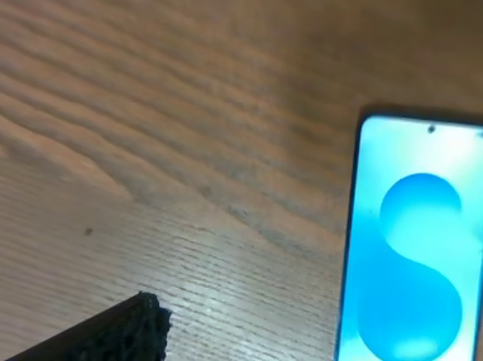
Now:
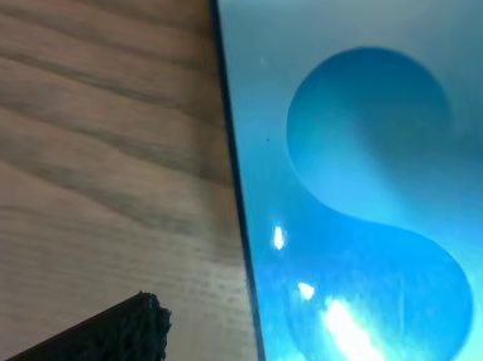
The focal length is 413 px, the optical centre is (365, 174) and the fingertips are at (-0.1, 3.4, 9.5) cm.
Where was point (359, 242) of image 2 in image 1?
[407, 273]
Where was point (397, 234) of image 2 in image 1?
[427, 270]
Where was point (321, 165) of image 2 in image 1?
[395, 228]
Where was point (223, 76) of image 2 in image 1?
[354, 177]
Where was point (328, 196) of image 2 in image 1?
[396, 245]
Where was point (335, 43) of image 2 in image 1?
[413, 169]
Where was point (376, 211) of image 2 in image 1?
[419, 256]
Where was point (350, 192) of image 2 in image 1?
[408, 244]
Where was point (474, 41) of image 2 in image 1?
[477, 177]
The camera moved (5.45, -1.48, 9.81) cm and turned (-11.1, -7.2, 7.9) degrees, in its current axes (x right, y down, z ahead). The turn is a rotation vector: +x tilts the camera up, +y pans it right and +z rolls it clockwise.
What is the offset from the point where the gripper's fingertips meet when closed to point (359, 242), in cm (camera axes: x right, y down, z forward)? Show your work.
In image 1: (407, 273)
Lens distortion: small
With the camera's turn undone = (407, 273) rotated by (11.1, 7.2, -7.9) degrees = (466, 182)
Parallax in x = 466 - 359 = 107 px
Pixels from centre = 466 - 365 = 101 px
Depth = (focal length * move right - pixels from centre * move ahead) / parallax = (413 * 5.45 - 101 * 9.81) / 107 = (2250.85 - 990.81) / 107 = 1260.04 / 107 = 11.8 cm
Right of the camera = (x - centre x) * depth / focal length = (359 - 365) * 11.8 / 413 = -0.2 cm
Down from the camera = (y - centre y) * depth / focal length = (242 - 174) * 11.8 / 413 = 1.9 cm
From the fingertips = (right, down, depth) - fingertips = (-0.2, 1.9, 11.8) - (-0.1, 3.4, 9.5) = (-0.1, -1.5, 2.3) cm
If I closed now, would that point be between the fingertips? no
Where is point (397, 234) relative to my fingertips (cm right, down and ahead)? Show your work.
In image 1: (427, 270)
Lens distortion: small
With the camera's turn undone = (427, 270) rotated by (11.1, 7.2, -7.9) degrees = (487, 177)
Parallax in x = 487 - 397 = 90 px
Pixels from centre = 487 - 365 = 122 px
Depth = (focal length * move right - pixels from centre * move ahead) / parallax = (413 * 5.45 - 122 * 9.81) / 90 = (2250.85 - 1196.82) / 90 = 1054.03 / 90 = 11.7 cm
Right of the camera = (x - centre x) * depth / focal length = (397 - 365) * 11.7 / 413 = 0.9 cm
Down from the camera = (y - centre y) * depth / focal length = (234 - 174) * 11.7 / 413 = 1.7 cm
From the fingertips = (right, down, depth) - fingertips = (0.9, 1.7, 11.7) - (-0.1, 3.4, 9.5) = (1.0, -1.7, 2.2) cm
If I closed now, would that point be between the fingertips? no
